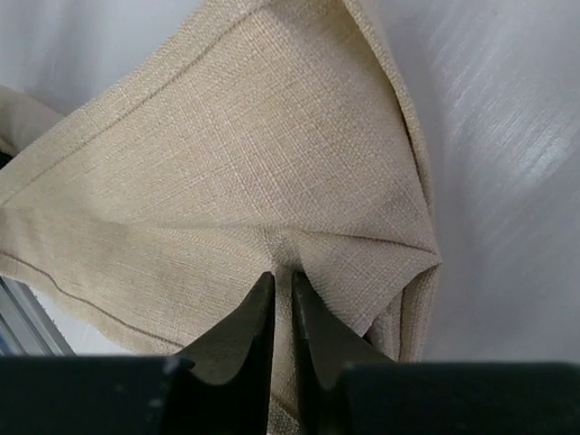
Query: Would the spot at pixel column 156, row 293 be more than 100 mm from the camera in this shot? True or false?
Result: True.
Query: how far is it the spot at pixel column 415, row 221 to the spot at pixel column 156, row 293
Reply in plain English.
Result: That's roughly 114 mm.
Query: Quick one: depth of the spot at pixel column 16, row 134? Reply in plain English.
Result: It's about 219 mm away.
